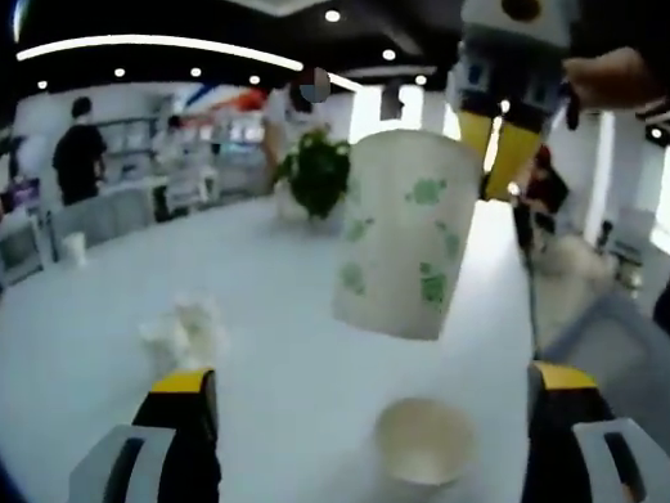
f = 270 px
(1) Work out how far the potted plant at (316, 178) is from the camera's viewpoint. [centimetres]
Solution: The depth of the potted plant at (316, 178) is 75.2 centimeters.
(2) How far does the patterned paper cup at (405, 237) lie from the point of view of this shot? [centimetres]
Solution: The distance from the camera to the patterned paper cup at (405, 237) comes out to 9.8 centimeters.
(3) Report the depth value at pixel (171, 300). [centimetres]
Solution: In camera coordinates, pixel (171, 300) has a depth of 45.1 centimeters.
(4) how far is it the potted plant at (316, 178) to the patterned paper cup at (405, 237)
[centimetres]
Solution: The potted plant at (316, 178) and the patterned paper cup at (405, 237) are 68.8 centimeters apart.
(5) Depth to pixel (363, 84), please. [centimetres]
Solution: The distance between the lens and pixel (363, 84) is 475.9 centimeters.
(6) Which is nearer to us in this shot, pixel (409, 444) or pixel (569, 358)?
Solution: Of pixel (409, 444) and pixel (569, 358), nearest the camera position is pixel (409, 444).
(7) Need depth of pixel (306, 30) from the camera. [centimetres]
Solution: Pixel (306, 30) lies at roughly 292.9 centimeters from the camera.
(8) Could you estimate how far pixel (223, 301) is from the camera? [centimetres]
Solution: From where the picture was taken, pixel (223, 301) is about 46.3 centimeters away.
